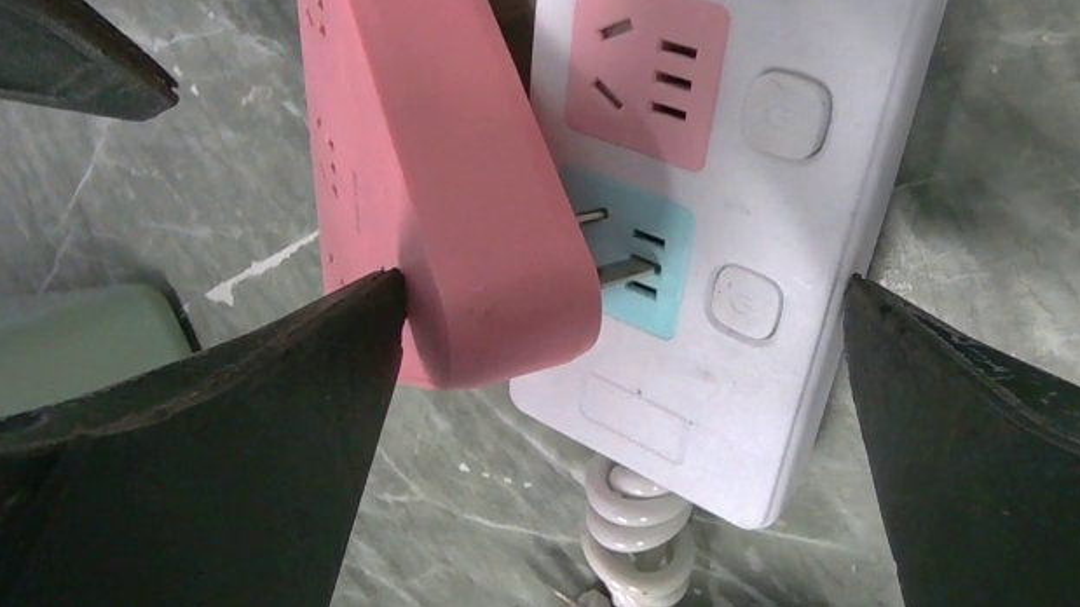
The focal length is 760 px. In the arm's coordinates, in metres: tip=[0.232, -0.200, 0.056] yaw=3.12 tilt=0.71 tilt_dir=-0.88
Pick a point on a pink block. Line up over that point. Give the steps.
Pink block: at (440, 199)
Where the gripper would land: (621, 288)
Offset right in the image: about -0.026 m
Offset up in the image: about 0.019 m
Image right, in the arm's axes = (cos(yaw), sin(yaw)) = (cos(3.12), sin(3.12)) = (-1.000, 0.022)
Image up, in the arm's axes = (-sin(yaw), cos(yaw)) = (-0.022, -1.000)
Move = offset right * image right + offset up * image up = -0.026 * (-1.000, 0.022) + 0.019 * (-0.022, -1.000) = (0.026, -0.020) m
Target = tip + move = (0.232, -0.200) + (0.026, -0.020) = (0.258, -0.220) m
Distance to move = sqrt(0.026^2 + (-0.020)^2) = 0.033 m
Lined up already (within 0.02 m)? 0.033 >= 0.02, so no
